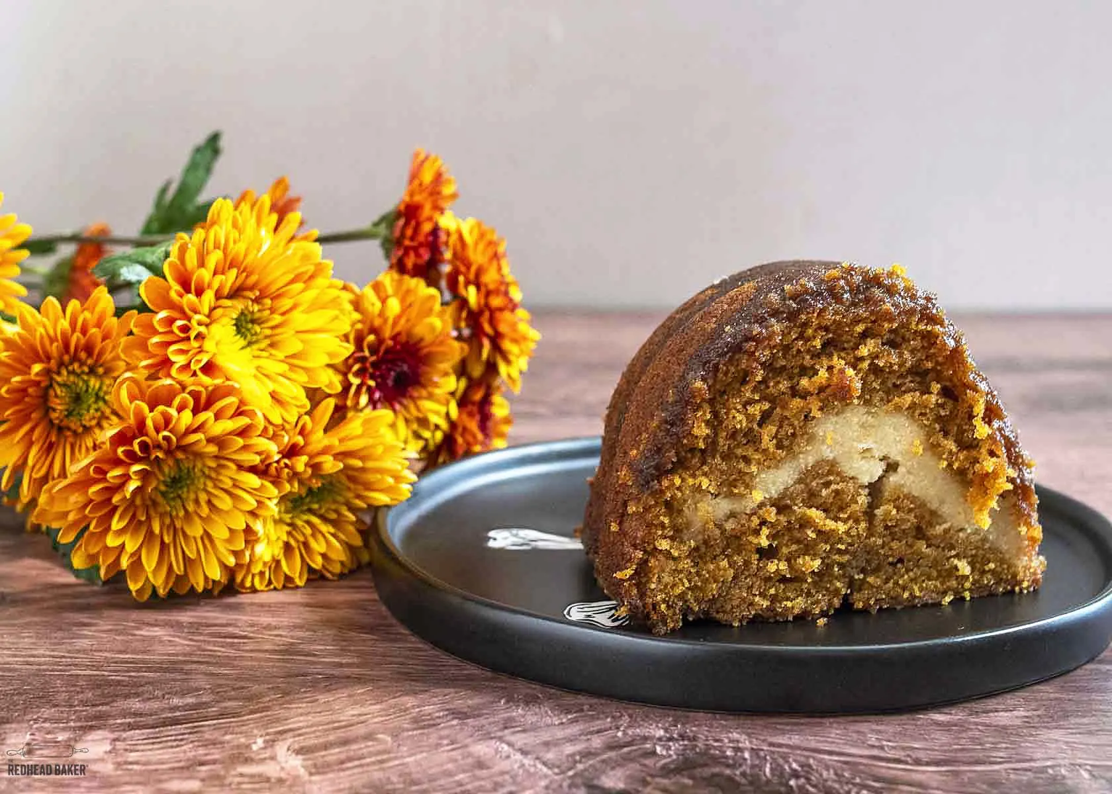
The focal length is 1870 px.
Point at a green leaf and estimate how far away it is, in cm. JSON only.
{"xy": [185, 192], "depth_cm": 51.2}
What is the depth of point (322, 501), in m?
0.44
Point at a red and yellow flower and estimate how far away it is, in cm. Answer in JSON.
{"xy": [402, 357], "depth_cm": 46.7}
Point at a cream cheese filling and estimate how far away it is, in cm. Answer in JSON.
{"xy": [875, 460], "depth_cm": 41.1}
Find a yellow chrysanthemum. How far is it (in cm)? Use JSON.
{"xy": [167, 488], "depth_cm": 41.4}
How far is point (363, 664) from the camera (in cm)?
39.7
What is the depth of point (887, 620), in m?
0.41
